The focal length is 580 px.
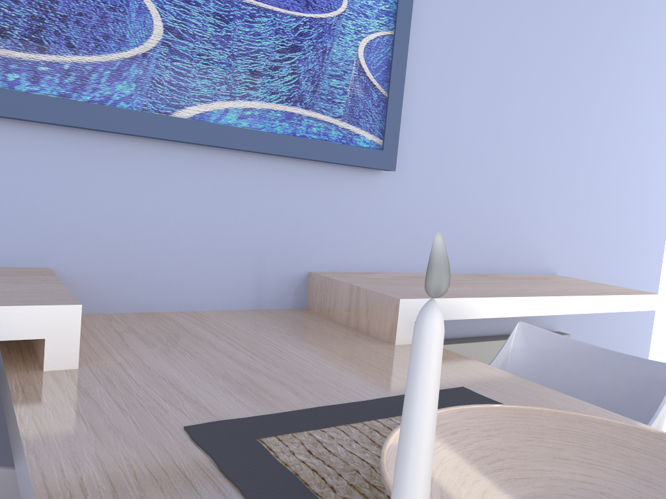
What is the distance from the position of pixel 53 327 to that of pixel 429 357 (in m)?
0.94

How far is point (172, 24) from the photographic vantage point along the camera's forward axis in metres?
1.48

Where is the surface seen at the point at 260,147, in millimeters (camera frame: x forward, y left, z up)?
(1647, 207, 293)

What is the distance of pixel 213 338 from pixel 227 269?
358mm

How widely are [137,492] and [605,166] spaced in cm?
259

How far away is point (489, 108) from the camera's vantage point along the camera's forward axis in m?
2.22

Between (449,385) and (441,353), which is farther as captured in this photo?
(449,385)

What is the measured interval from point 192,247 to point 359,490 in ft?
3.51

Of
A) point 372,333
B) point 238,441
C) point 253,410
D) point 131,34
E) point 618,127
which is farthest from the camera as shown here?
point 618,127

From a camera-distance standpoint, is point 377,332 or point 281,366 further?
point 377,332

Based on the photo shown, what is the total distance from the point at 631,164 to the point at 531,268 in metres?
0.83

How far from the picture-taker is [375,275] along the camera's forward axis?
6.37 feet

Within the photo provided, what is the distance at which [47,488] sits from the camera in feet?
2.16

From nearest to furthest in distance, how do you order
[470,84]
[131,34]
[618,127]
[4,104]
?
[4,104] < [131,34] < [470,84] < [618,127]

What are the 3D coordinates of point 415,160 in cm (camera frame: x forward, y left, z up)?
(206, -30, 32)

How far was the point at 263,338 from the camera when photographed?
1434 millimetres

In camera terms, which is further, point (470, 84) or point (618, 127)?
point (618, 127)

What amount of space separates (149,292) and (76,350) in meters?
0.53

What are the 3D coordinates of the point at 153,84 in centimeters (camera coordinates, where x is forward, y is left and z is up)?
(147, 46, 42)

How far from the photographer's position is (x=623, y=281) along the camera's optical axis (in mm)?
2881

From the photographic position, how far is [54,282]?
1.26 metres

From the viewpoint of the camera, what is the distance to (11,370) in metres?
1.04

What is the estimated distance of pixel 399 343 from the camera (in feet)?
4.94
